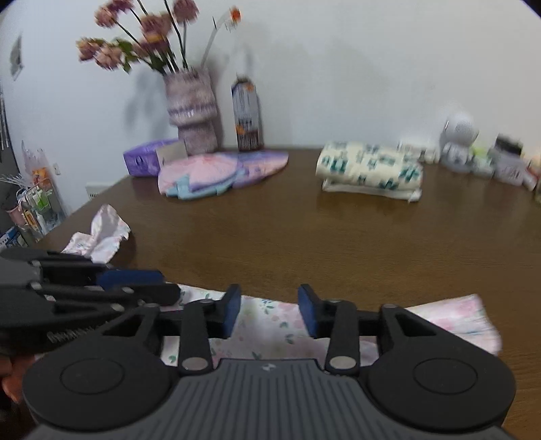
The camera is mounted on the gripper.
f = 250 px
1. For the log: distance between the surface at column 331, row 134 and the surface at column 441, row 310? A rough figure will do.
Roughly 0.54 metres in a straight line.
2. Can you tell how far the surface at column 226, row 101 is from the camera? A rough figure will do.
0.64 metres or so.
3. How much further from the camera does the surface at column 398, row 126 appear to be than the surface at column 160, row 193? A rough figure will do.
Depth difference is 0.07 metres.
